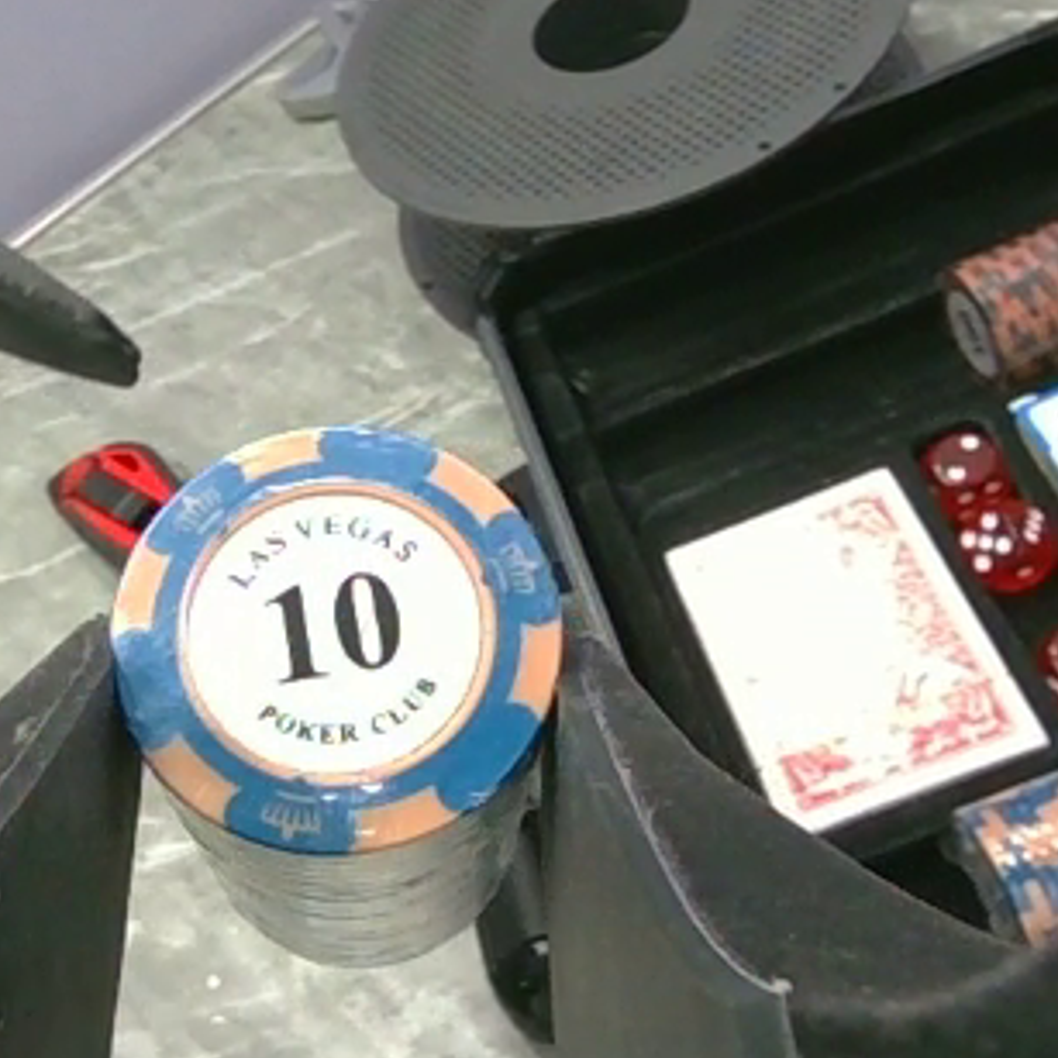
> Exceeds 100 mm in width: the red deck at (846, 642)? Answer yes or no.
no
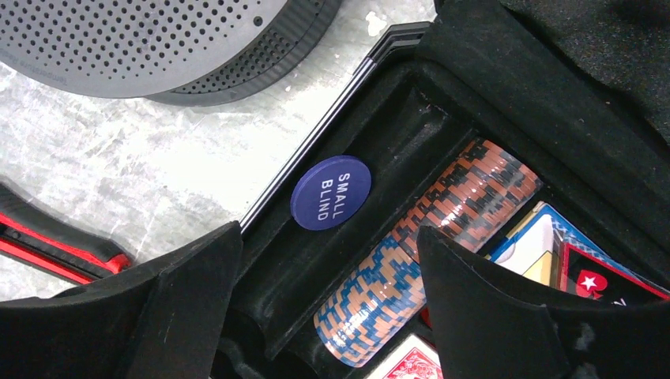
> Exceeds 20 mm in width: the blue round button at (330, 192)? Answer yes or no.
yes
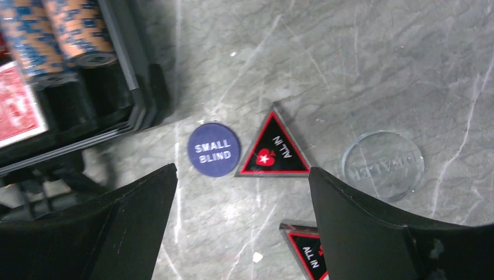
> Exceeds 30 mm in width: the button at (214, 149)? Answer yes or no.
yes
